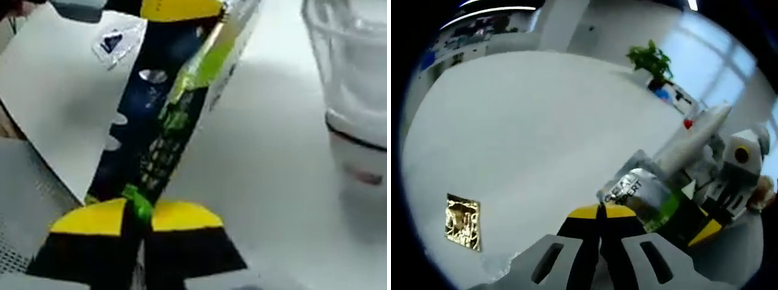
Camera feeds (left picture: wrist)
Input: Determine whether pixel <162, 71> or pixel <346, 190> is closer to the camera. Answer in a sentence.
Output: Pixel <346, 190> sits closer.
Input: Please give distance of pixel <9, 74> from pixel <162, 71>. Tell me briefly.
Output: Straight line: 32.4 centimetres.
Input: Please report the distance between the lens and pixel <324, 107>. Answer in a sentence.
Output: I'd estimate 16.0 centimetres.
Input: Checking: how far is pixel <282, 151> from my camera right now? Answer in a sentence.
Output: I'd say 16.3 centimetres.
